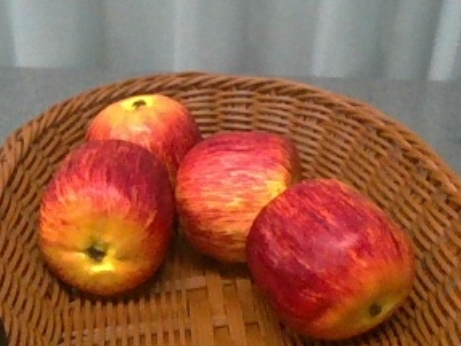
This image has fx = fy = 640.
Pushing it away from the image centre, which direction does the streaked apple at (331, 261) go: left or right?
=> right
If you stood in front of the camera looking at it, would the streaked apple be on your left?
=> yes
